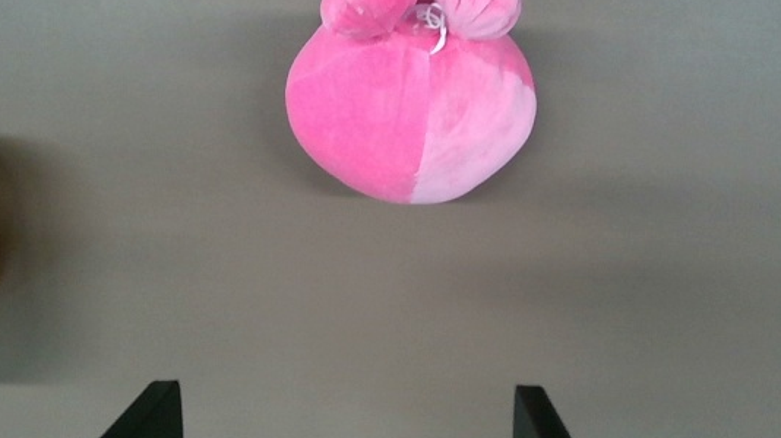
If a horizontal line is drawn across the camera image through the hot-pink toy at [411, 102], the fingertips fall below it.
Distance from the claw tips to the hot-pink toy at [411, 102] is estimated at 0.223 m.
